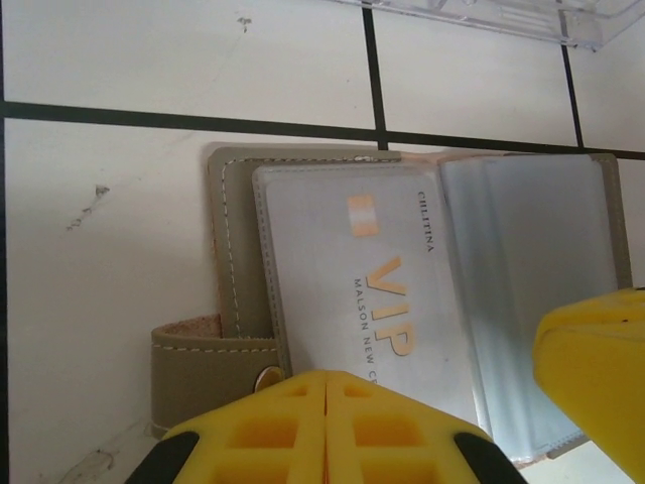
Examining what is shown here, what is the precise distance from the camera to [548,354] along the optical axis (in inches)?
3.71

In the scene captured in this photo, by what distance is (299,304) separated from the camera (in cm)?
10.0

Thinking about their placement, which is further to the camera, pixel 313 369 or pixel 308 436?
pixel 313 369

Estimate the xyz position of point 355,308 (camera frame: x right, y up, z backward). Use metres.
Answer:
(0.009, -0.017, -0.105)

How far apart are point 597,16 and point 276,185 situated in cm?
17.9

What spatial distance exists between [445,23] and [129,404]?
15.6cm

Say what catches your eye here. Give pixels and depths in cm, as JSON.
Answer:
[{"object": "card holder", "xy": [238, 252], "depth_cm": 10.1}, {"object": "silver credit card", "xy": [374, 273], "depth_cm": 10.9}]

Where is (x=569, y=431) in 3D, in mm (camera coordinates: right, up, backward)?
(82, -61, -130)

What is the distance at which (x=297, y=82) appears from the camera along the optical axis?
11.6cm

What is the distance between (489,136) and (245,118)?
9.0cm

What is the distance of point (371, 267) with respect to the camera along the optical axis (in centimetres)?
10.9

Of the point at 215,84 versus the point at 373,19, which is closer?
the point at 215,84

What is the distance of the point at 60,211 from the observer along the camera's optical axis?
88 millimetres

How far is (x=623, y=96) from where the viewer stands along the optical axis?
0.184m

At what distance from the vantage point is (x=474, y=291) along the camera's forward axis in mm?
121

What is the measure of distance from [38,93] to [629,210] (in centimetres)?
21.8

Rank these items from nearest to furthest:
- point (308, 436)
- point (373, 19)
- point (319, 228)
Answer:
point (308, 436) → point (319, 228) → point (373, 19)

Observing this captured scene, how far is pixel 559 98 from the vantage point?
165mm
